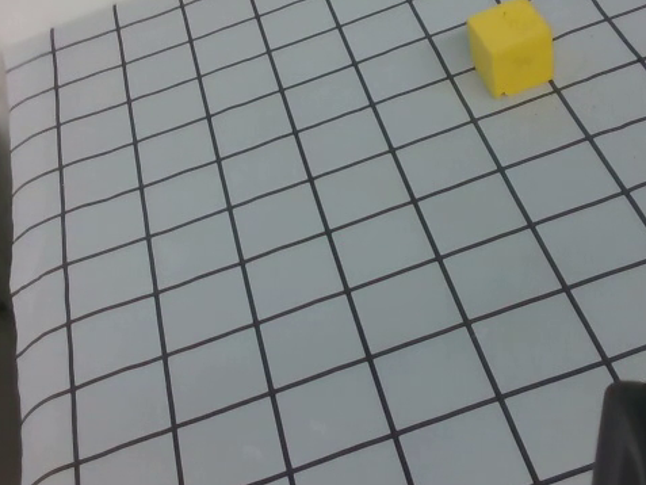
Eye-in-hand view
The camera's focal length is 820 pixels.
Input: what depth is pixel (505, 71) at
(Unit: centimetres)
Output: 45.5 cm.
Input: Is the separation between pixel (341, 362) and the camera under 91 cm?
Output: Yes.
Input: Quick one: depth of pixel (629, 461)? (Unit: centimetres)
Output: 8.6 cm.
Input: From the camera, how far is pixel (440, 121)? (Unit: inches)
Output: 18.6 in.
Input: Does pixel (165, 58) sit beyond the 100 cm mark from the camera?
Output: No.
